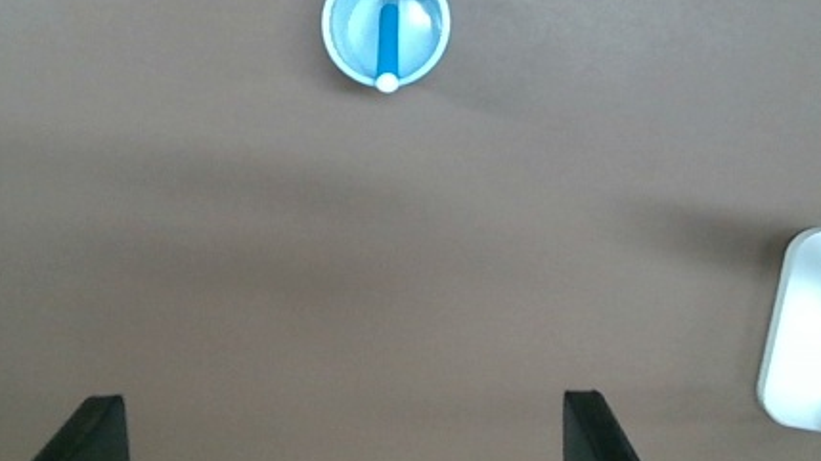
| the blue marker at (387,16) forward distance from tips along the tool axis | 39.2 centimeters |
| horizontal and vertical TCP correction for the blue marker at (387,16) | Right: 0.9 centimeters, up: 10.5 centimeters |
